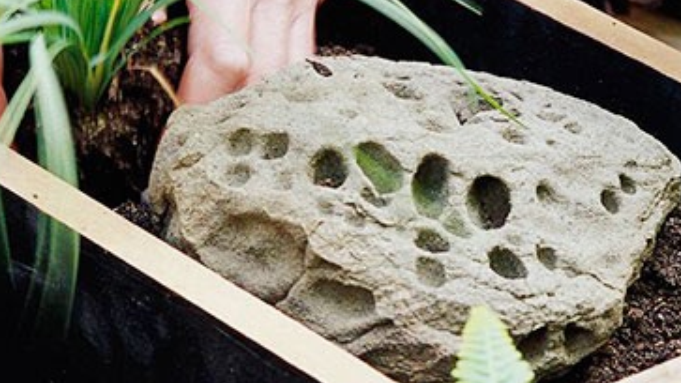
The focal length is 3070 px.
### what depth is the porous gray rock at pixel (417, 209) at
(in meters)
1.57 m.

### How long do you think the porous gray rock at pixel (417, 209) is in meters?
0.26 m.

